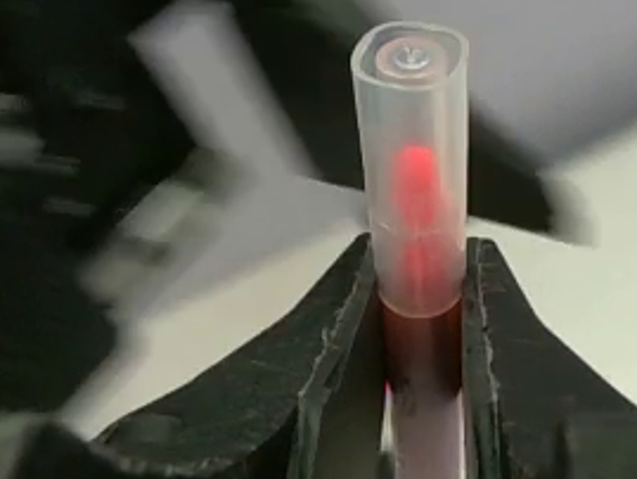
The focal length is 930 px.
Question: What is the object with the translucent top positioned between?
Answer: the two dark gripper fingers

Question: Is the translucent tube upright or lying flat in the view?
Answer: upright

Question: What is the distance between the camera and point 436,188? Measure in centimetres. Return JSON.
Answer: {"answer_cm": 11.1}

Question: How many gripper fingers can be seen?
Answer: two

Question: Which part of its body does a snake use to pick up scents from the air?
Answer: A snake uses its tongue to pick up scents from the air.

